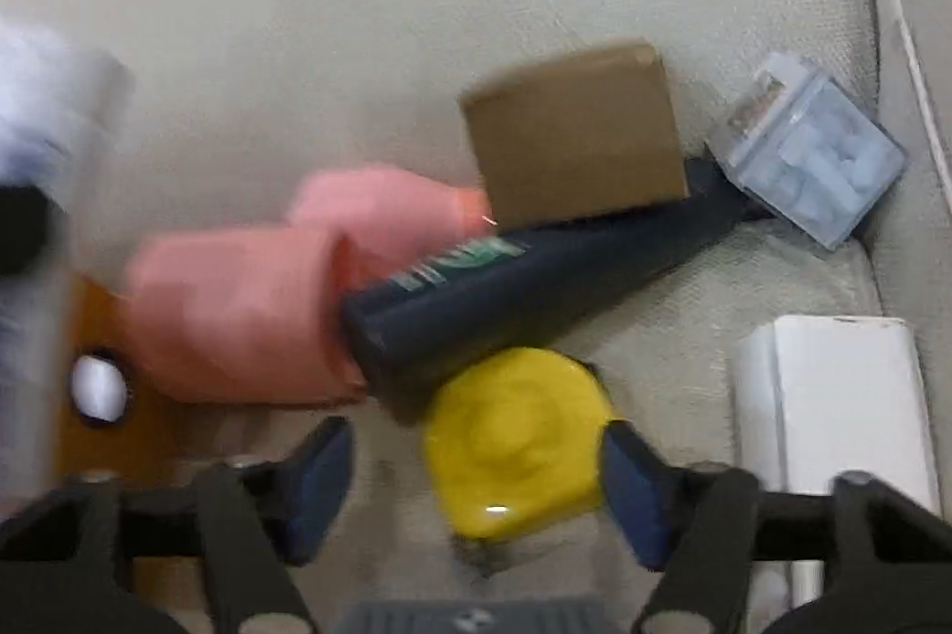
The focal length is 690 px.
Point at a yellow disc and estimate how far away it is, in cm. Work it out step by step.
Position in the image: (512, 437)
Edges: (429, 472), (611, 407)
Size in pixels = √((611 − 429)² + (472 − 407)²) = 193 px
Real size ≈ 5.2 cm
Depth = focal length × real size ÷ size in pixels = 690 × 5.2 ÷ 193 = 18.6 cm
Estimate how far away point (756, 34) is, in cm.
20.5
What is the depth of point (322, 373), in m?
0.190
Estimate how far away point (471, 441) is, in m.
0.178
